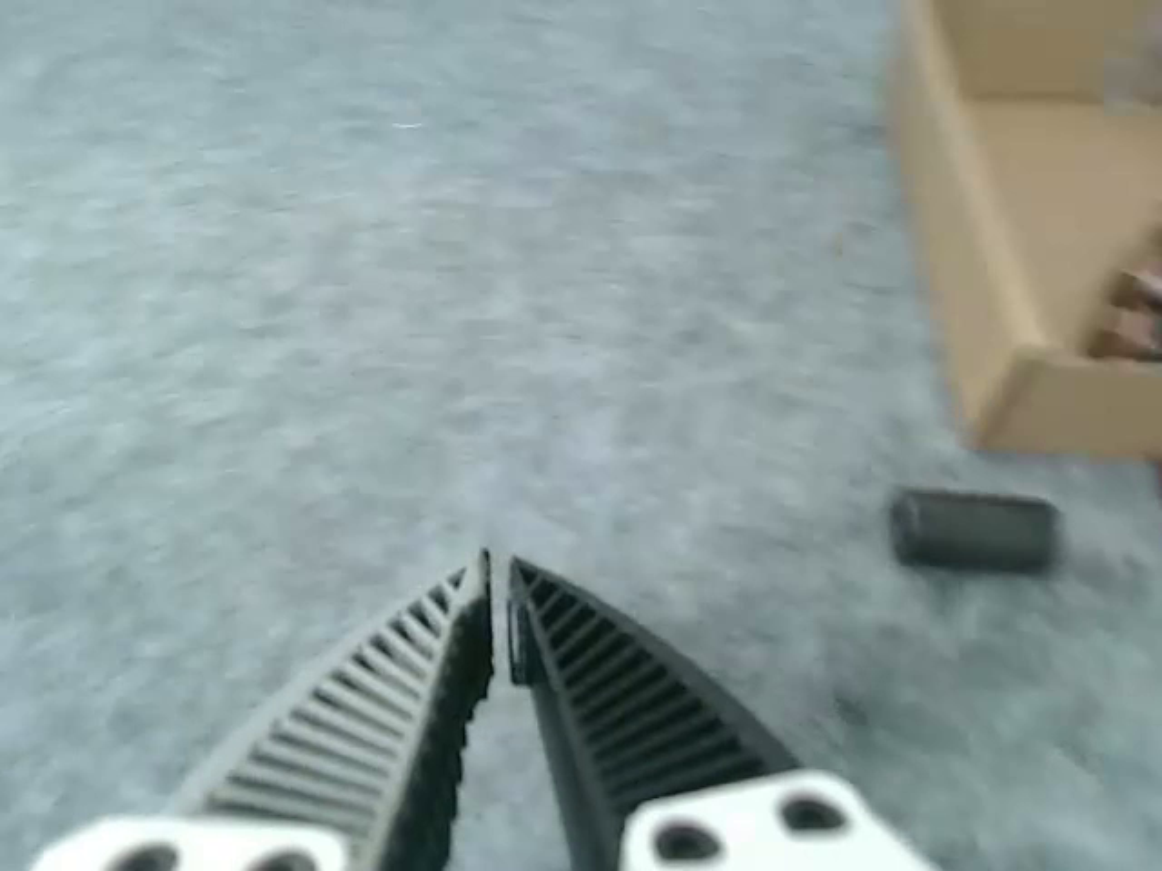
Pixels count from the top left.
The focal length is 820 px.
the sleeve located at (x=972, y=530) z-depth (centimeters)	17.4
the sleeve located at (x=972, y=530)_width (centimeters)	1.7
